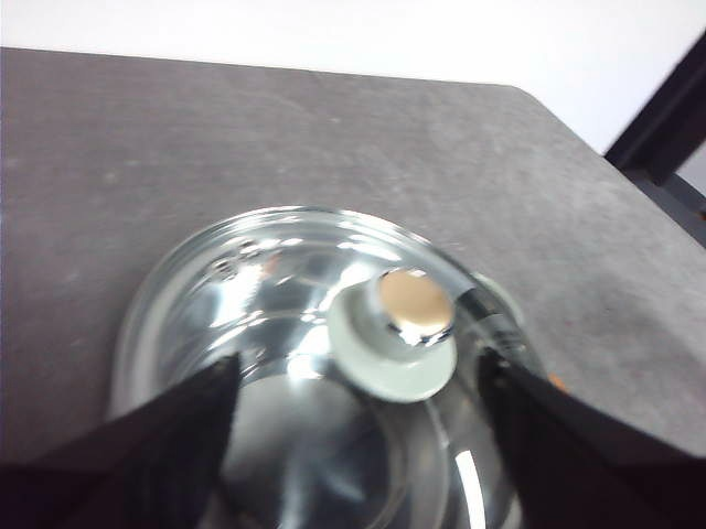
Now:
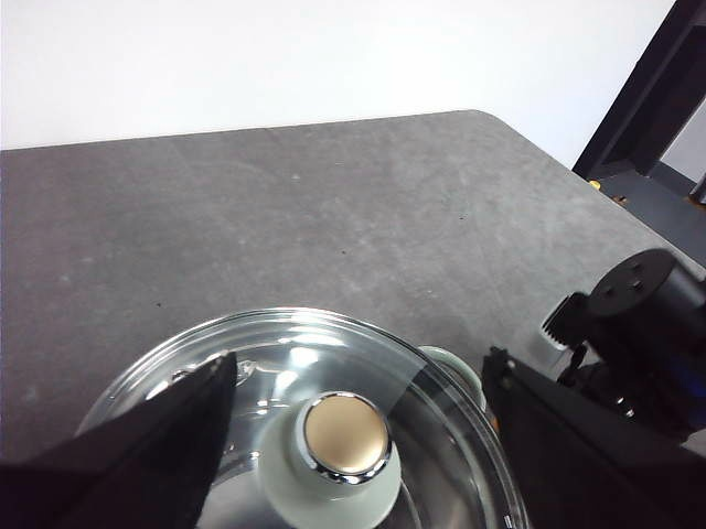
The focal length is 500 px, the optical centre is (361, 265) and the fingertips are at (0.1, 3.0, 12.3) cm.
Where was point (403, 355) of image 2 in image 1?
[451, 275]
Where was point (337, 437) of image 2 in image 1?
[408, 302]
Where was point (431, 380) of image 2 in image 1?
[477, 304]
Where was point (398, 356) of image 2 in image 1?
[446, 276]
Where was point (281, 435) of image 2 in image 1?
[349, 303]
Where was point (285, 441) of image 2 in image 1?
[352, 309]
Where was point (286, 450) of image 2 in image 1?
[353, 317]
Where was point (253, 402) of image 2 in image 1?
[287, 310]
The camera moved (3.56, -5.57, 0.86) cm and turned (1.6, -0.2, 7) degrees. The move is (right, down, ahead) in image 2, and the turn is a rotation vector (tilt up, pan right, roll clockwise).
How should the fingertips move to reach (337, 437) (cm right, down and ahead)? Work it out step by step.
In image 1: (408, 302)
Lens distortion: small
With the camera's turn undone = (408, 302) rotated by (-1.6, 0.2, -7) degrees = (415, 310)
Disparity in y = 310 − 437 = -127 px
Pixels from centre = 310 − 265 = 45 px
Depth = (focal length × move down − pixels from centre × move ahead) ÷ disparity = (500 × (-5.57) − 45 × 0.86) ÷ (-127) = (-2785 − 38.7) ÷ (-127) = -2823.7 ÷ (-127) = 22.2 cm
Right of the camera = (x − centre x) × depth ÷ focal length = (337 − 361) × 22.2 ÷ 500 = -1.1 cm
Down from the camera = (y − centre y) × depth ÷ focal length = (437 − 265) × 22.2 ÷ 500 = 7.6 cm
Offset = (right, down, depth) − fingertips = (-1.1, 7.6, 22.2) − (0.1, 3.0, 12.3) = (-1.2, 4.6, 9.9) cm
Would the fingertips close on that exact spot? no
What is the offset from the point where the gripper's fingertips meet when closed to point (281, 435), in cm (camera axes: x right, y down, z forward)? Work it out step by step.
In image 1: (349, 303)
Lens distortion: small
With the camera's turn undone = (349, 303) rotated by (-1.6, 0.2, -7) degrees = (356, 318)
Disparity in y = 318 − 435 = -117 px
Pixels from centre = 318 − 265 = 53 px
Depth = (focal length × move down − pixels from centre × move ahead) ÷ disparity = (500 × (-5.57) − 53 × 0.86) ÷ (-117) = (-2785 − 45.58) ÷ (-117) = -2830.58 ÷ (-117) = 24.2 cm
Right of the camera = (x − centre x) × depth ÷ focal length = (281 − 361) × 24.2 ÷ 500 = -3.9 cm
Down from the camera = (y − centre y) × depth ÷ focal length = (435 − 265) × 24.2 ÷ 500 = 8.2 cm
Offset = (right, down, depth) − fingertips = (-3.9, 8.2, 24.2) − (0.1, 3.0, 12.3) = (-4.0, 5.2, 11.9) cm
Would the fingertips close on that exact spot? no
